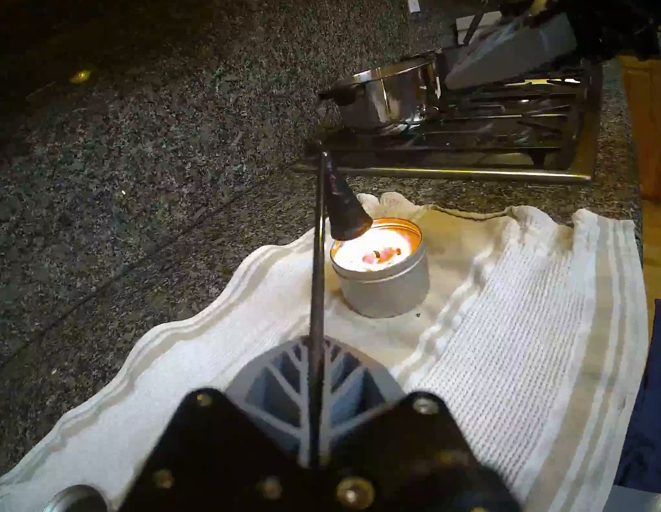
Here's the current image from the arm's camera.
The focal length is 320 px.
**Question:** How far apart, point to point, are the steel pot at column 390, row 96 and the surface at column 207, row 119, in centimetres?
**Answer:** Roughly 33.3 cm in a straight line.

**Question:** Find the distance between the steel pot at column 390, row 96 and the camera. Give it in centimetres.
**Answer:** About 52.4 cm from the camera.

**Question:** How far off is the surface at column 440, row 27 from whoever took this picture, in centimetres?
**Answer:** That's 109.2 cm.

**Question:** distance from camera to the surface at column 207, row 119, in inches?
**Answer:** Somewhere near 21.7 in.

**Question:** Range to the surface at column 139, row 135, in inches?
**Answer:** Approximately 18.6 in.

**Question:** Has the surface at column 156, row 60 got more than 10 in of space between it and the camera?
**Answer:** yes

